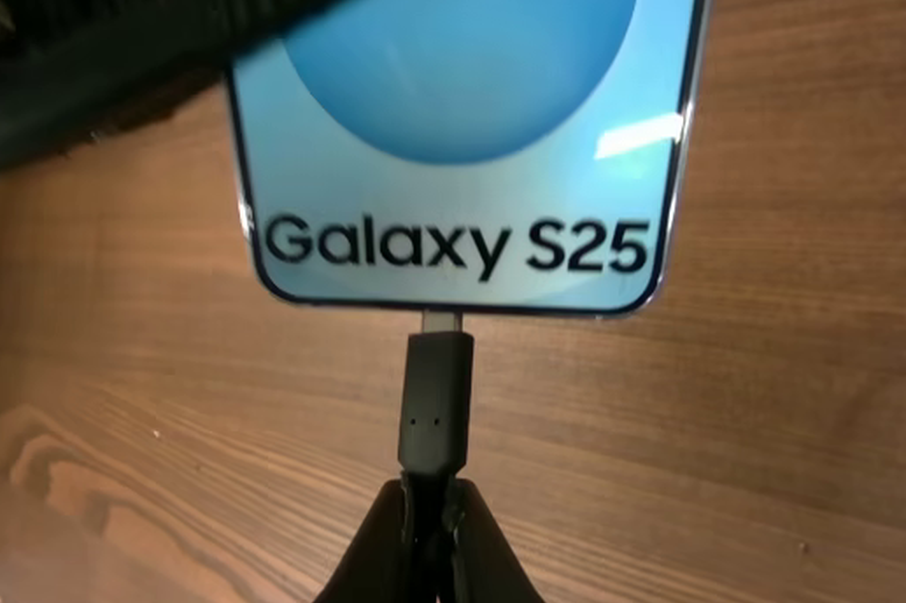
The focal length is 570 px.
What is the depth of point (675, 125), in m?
0.079
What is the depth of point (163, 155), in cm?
54.8
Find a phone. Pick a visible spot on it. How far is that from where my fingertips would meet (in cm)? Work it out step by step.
Where the fingertips would meet: at (429, 505), depth ≈ 9.5 cm
Phone: at (461, 116), depth ≈ 8.3 cm
Ahead = object depth - fingertip depth = 8.3 - 9.5 = -1.2 cm
Right of the fingertips ≈ 0.5 cm
Down from the fingertips ≈ -6.1 cm
Straight-line distance = sqrt(ahead^2 + right^2 + down^2) = sqrt((-1.2)^2 + 0.5^2 + (-6.1)^2) = 6.2 cm
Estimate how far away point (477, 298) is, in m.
0.093
